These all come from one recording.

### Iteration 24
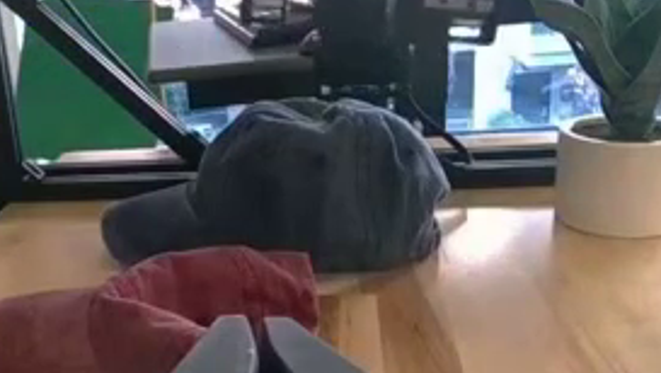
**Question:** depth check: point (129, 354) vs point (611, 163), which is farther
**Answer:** point (611, 163)


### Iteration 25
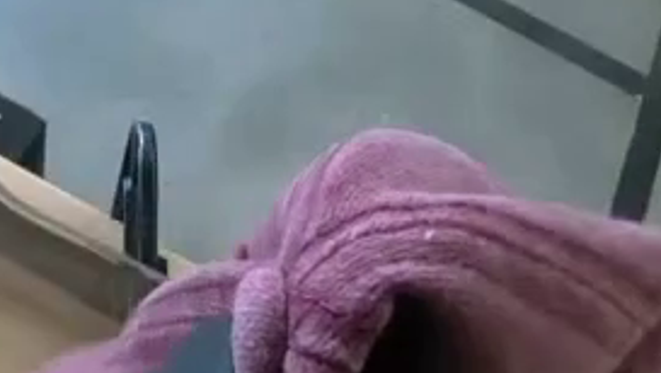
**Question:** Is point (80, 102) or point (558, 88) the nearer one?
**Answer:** point (80, 102)

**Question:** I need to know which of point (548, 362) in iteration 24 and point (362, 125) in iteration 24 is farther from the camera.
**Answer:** point (362, 125) in iteration 24


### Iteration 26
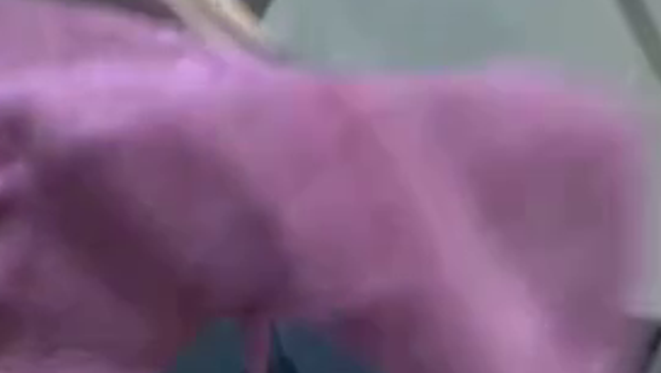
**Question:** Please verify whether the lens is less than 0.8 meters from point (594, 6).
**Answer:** no

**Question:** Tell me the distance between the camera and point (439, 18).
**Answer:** 1.403 meters

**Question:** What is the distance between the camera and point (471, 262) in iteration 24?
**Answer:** 0.594 meters

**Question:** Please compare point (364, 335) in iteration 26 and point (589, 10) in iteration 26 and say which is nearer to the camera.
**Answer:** point (364, 335) in iteration 26


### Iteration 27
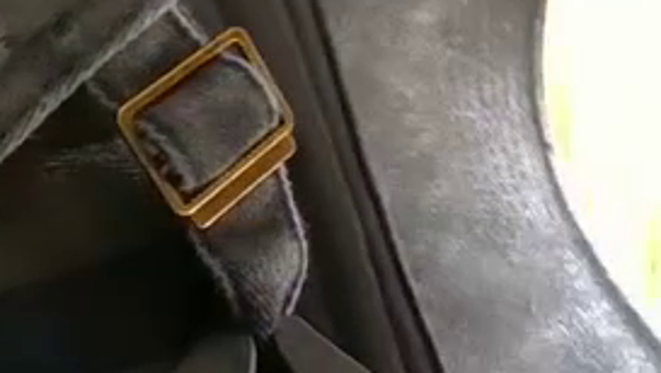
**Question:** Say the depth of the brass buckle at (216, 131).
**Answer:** 0.102 meters

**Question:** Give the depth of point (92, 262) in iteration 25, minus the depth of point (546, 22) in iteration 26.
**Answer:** -1.305 meters

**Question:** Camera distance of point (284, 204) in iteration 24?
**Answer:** 0.549 meters


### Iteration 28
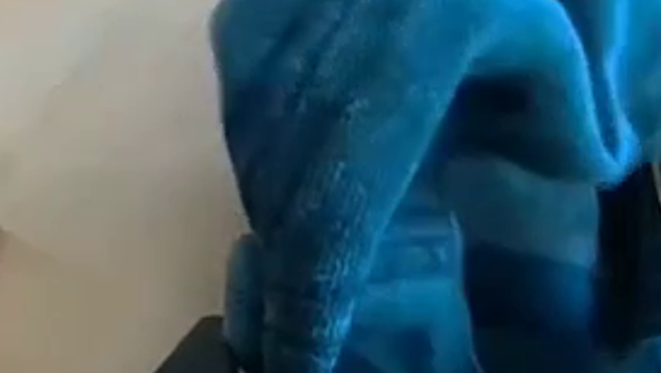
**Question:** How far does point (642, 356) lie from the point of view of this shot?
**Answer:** 0.137 meters

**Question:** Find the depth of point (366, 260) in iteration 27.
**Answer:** 0.124 meters

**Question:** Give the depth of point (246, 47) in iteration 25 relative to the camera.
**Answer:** 1.501 meters


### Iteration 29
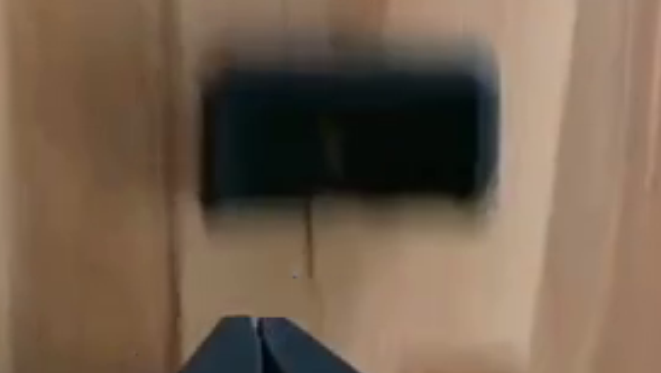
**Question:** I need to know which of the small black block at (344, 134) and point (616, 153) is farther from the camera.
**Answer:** point (616, 153)

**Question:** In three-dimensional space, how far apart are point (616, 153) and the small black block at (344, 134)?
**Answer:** 0.070 meters

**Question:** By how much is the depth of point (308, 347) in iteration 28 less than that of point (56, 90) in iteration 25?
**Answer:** 1.212 meters

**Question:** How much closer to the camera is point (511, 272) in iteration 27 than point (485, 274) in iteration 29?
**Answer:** 0.061 meters

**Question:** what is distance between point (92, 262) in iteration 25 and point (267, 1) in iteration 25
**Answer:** 1.296 meters

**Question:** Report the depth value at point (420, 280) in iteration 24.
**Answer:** 0.567 meters

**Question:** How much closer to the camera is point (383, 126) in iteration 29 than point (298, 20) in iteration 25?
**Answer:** 1.413 meters

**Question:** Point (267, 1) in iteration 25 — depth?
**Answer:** 1.577 meters

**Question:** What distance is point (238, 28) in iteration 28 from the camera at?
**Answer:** 0.105 meters

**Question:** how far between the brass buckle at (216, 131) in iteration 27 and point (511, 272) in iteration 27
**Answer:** 0.062 meters

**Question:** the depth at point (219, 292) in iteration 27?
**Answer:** 0.104 meters

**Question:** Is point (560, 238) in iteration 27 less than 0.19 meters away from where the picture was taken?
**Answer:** yes

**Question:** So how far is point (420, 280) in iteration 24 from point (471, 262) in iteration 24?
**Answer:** 0.047 meters

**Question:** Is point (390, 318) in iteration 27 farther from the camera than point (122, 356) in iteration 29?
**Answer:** no

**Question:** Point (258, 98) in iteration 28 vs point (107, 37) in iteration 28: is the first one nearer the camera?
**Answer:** yes

